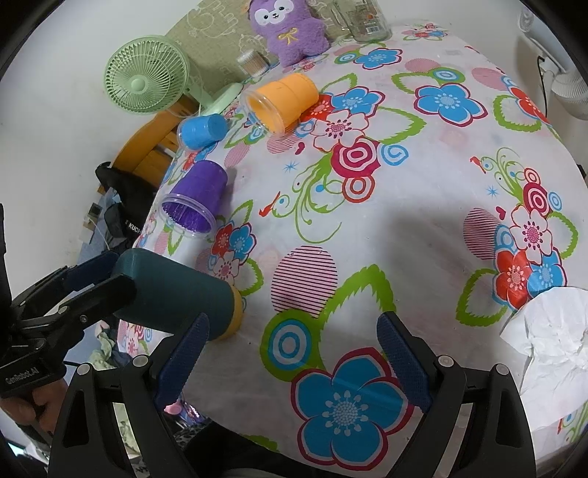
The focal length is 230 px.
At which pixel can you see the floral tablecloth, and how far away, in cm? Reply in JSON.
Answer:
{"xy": [404, 205], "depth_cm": 15.0}

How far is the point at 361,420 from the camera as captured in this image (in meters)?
0.111

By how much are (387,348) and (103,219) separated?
1.557 meters

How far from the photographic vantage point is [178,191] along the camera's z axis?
0.713 ft

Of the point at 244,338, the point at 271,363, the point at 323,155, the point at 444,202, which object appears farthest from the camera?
the point at 323,155

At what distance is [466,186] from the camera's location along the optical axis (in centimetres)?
12.6

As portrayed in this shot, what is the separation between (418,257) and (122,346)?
0.509 meters

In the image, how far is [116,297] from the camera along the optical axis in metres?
0.098

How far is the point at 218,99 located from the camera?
0.468m

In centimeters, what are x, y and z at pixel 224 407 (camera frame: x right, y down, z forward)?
(-6.2, 14.3, 16.6)

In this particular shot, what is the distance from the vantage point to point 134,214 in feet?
2.782

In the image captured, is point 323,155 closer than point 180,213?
Yes

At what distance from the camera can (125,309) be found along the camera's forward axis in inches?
4.37

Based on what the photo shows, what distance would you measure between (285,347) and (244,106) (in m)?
0.449

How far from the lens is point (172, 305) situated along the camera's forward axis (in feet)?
0.442

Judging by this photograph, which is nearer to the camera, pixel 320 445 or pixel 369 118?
pixel 320 445

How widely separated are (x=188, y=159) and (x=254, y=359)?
1.442ft

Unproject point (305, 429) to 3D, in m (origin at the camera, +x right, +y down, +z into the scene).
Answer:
(0.010, 0.127, 0.126)
